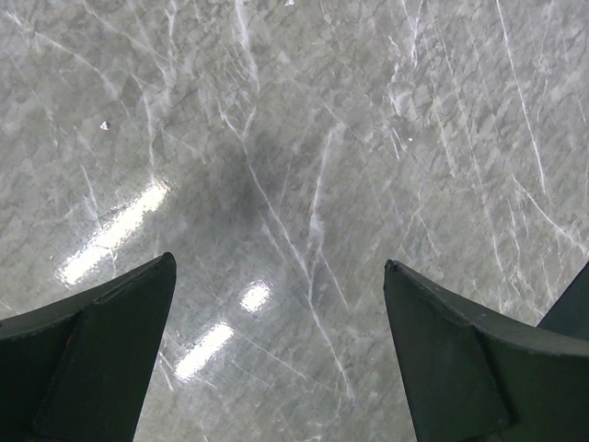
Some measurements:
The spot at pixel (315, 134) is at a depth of 0.31 metres.
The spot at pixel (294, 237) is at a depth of 0.31 metres.
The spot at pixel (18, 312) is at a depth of 0.25 metres.
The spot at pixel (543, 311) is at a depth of 0.39 metres.
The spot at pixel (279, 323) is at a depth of 0.31 metres.
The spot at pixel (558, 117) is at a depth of 0.38 metres.
